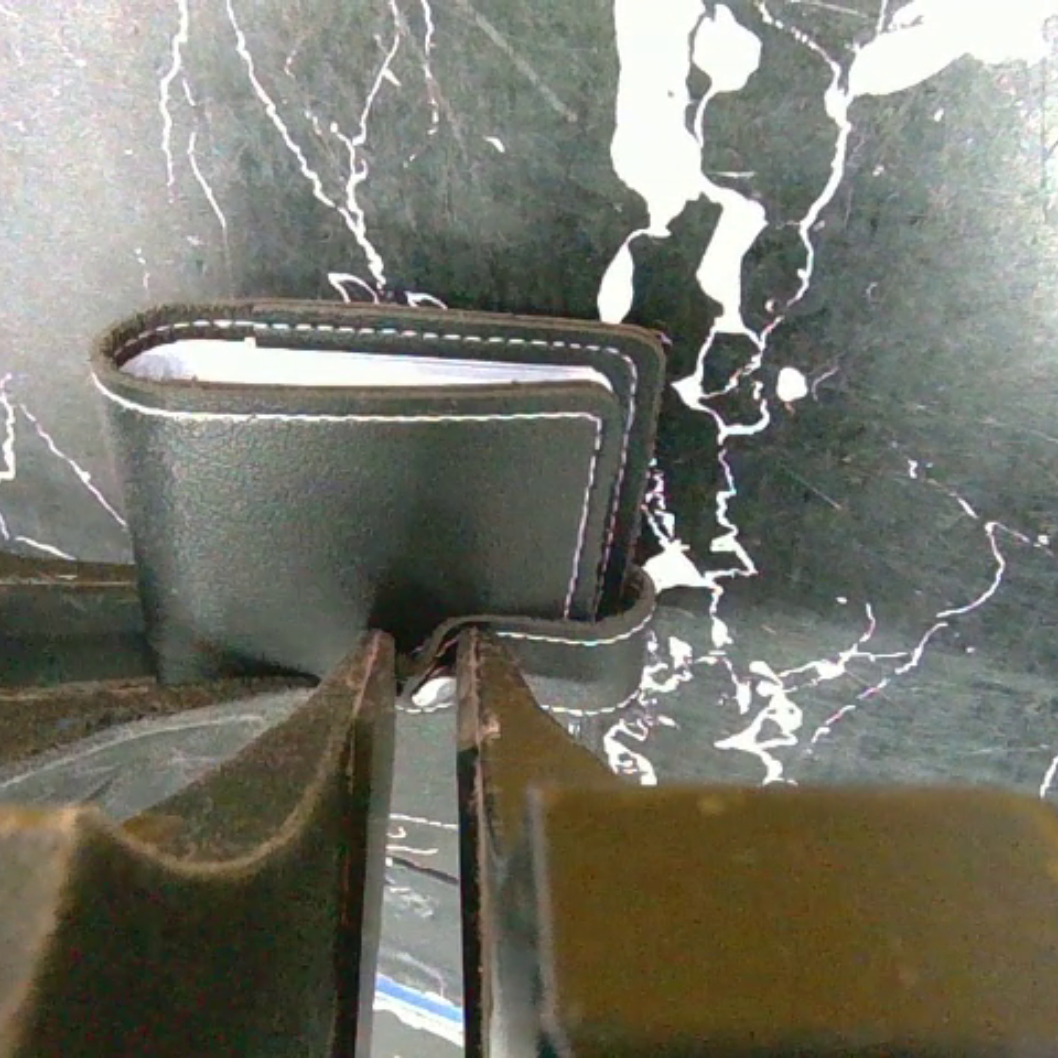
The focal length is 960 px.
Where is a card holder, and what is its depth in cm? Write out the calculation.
Location: (386, 457)
Opposite edges: (127, 496), (646, 465)
Apparent size = √((646 - 127)² + (496 - 465)²) = 520 px
Actual size ≈ 7.3 cm
Depth = focal length · actual size / apparent size = 960 · 7.3 / 520 = 13.5 cm
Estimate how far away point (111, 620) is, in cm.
15.7
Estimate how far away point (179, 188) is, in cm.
14.8
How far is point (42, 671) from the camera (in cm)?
15.5
